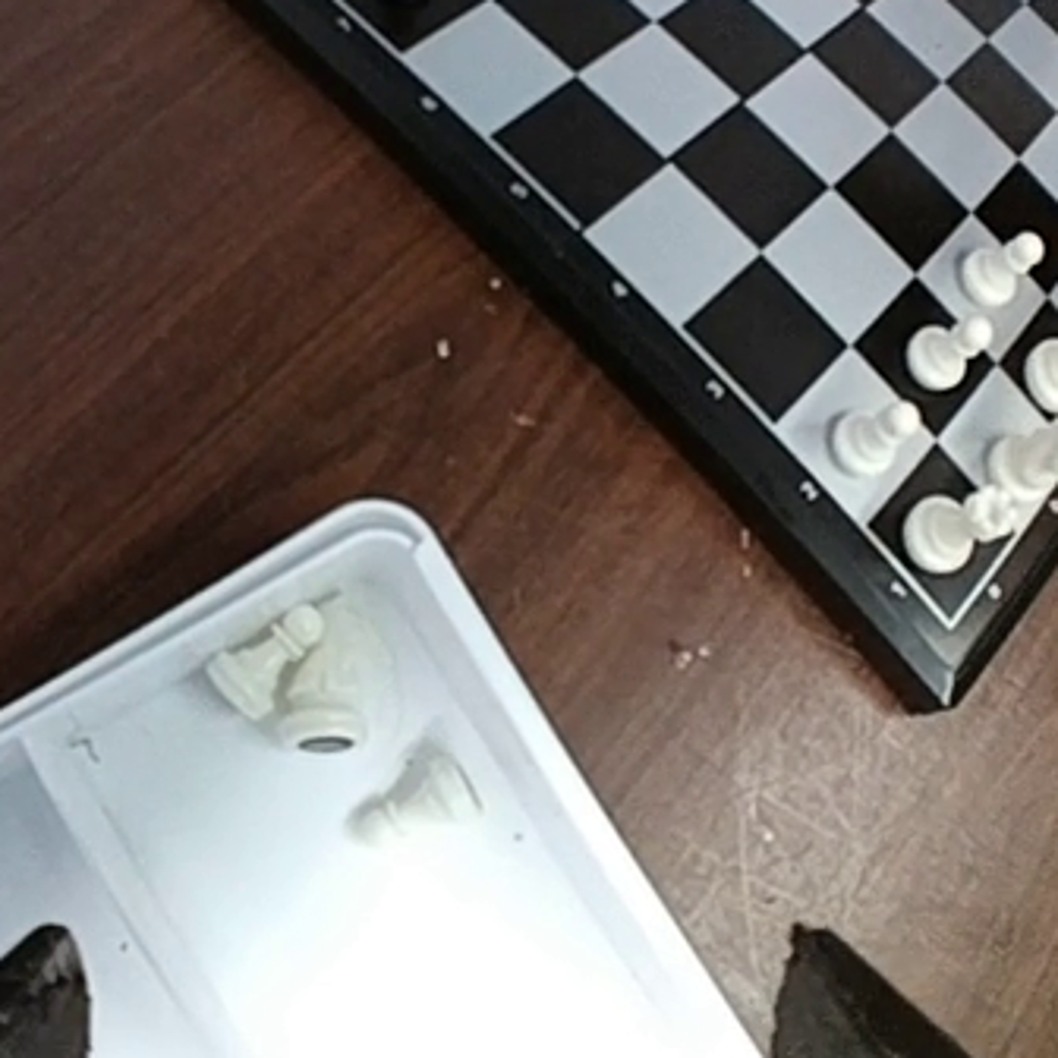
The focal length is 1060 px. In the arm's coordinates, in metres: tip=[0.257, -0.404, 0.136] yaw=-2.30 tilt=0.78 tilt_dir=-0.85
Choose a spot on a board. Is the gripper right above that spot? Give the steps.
Board: pixel (735, 111)
Going straight down, the gripper lands at: (364, 896)
Gap right in the picture ≈ 0.091 m
Gap up in the picture ≈ 0.188 m
Picture right, in the arm's axes = (cos(yaw), sin(yaw)) = (cos(-2.30), sin(-2.30)) = (-0.666, -0.746)
Picture up, in the arm's axes = (-sin(yaw), cos(yaw)) = (0.746, -0.666)
Move = gap right × picture right + gap up × picture up = 0.091 × (-0.666, -0.746) + 0.188 × (0.746, -0.666) = (0.080, -0.193) m
Target = tip + move = (0.257, -0.404) + (0.080, -0.193) = (0.337, -0.597) m
Distance to move = √(0.080² + (-0.193)²) = 0.209 m
Lined up (within 0.02 m)? 0.209 ≥ 0.02, so no
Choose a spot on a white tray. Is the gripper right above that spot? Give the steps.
White tray: pixel (477, 993)
Going straight down, the gripper lands at: (364, 896)
Gap right in the picture ≈ 0.024 m
Gap up in the picture ≈ -0.021 m
Picture right, in the arm's axes = (cos(yaw), sin(yaw)) = (cos(-2.30), sin(-2.30)) = (-0.666, -0.746)
Picture up, in the arm's axes = (-sin(yaw), cos(yaw)) = (0.746, -0.666)
Move = gap right × picture right + gap up × picture up = 0.024 × (-0.666, -0.746) + (-0.021) × (0.746, -0.666) = (-0.032, -0.004) m
Target = tip + move = (0.257, -0.404) + (-0.032, -0.004) = (0.225, -0.408) m
Distance to move = √((-0.032)² + (-0.004)²) = 0.032 m
Lined up (within 0.02 m)? 0.032 ≥ 0.02, so no
